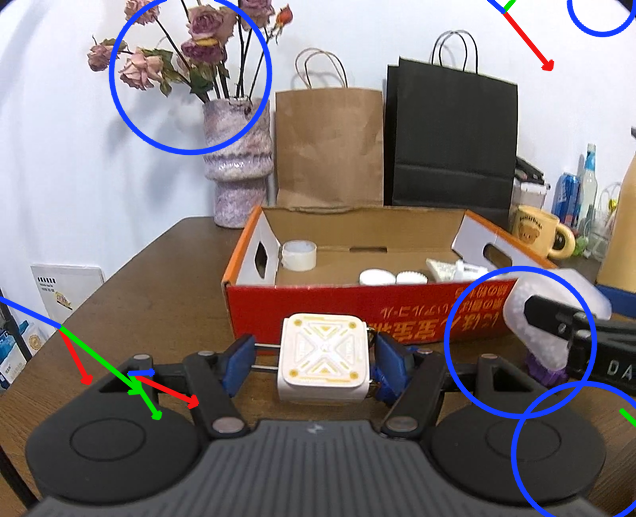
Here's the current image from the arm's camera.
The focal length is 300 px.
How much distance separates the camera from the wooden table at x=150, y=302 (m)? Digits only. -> 0.310
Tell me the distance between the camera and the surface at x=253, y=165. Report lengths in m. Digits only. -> 0.492
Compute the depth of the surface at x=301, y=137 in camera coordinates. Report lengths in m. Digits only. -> 0.526
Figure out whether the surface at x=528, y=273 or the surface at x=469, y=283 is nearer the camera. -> surface at x=528, y=273
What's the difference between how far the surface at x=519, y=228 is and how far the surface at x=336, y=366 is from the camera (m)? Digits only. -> 0.346
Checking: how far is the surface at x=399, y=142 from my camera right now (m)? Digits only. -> 0.468
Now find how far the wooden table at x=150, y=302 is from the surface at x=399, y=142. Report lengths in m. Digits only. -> 0.453
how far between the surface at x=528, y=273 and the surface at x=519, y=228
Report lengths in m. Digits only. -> 0.404
